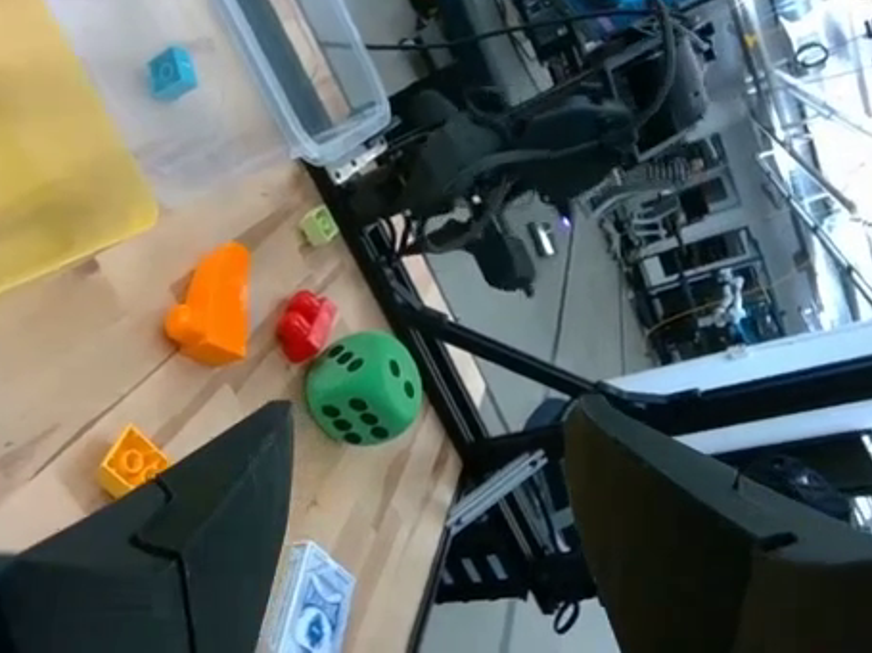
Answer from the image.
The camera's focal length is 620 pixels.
**Tell me how wide the small blue block at (171, 67) is.
A. 12.3 in
B. 6.3 in
C. 1.6 in
D. 3.2 in**
C.

**7 in: is the green die at (363, 378) wider than that?
A. Yes
B. No**
B.

**Compare the green die at (363, 378) with the green block at (317, 223): which one is closer to the camera?
A. the green block
B. the green die**
B.

**Find the depth of the small blue block at (171, 67).
A. 9.6 in
B. 4.5 in
C. 20.4 in
D. 43.2 in**
C.

